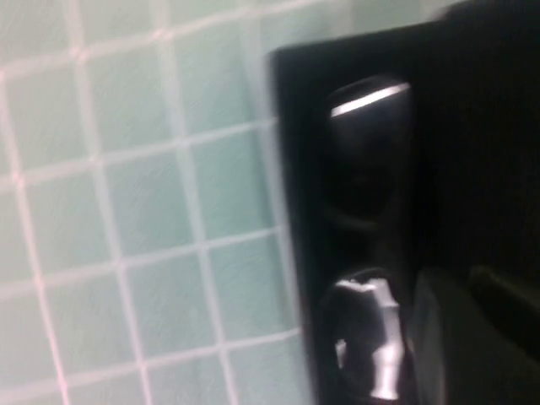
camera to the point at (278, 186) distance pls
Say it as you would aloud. Twenty-six centimetres.
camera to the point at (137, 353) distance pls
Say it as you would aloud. Twenty-seven centimetres.
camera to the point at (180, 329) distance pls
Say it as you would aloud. Twenty-seven centimetres.
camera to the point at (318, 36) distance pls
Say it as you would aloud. Twenty-six centimetres.
